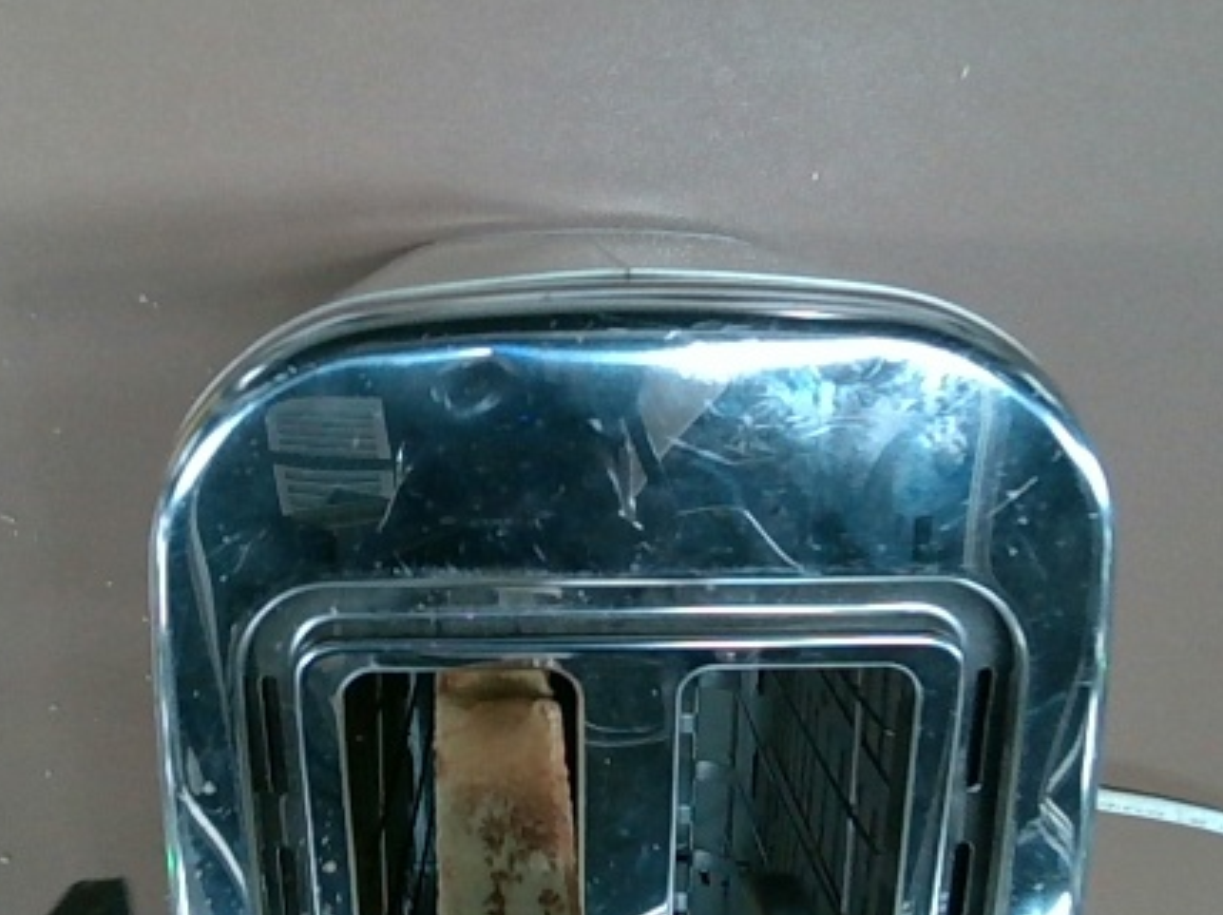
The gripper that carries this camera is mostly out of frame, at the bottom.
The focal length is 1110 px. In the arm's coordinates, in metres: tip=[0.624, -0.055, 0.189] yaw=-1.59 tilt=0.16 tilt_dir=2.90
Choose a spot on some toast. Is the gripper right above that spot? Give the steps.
Toast: pixel (511, 910)
Going straight down, the gripper lands at: (439, 902)
Error right in the image ≈ 0.012 m
Error up in the image ≈ 0.004 m
Image right, in the arm's axes = (cos(yaw), sin(yaw)) = (cos(-1.59), sin(-1.59)) = (-0.019, -1.000)
Image up, in the arm's axes = (-sin(yaw), cos(yaw)) = (1.000, -0.019)
Move = error right · image right + error up · image up = 0.012 · (-0.019, -1.000) + 0.004 · (1.000, -0.019) = (0.004, -0.012) m
New position = tip + move = (0.624, -0.055) + (0.004, -0.012) = (0.628, -0.067) m
Distance to move = √(0.004² + (-0.012)²) = 0.013 m
Lined up (within 0.02 m)? 0.013 < 0.02, so yes
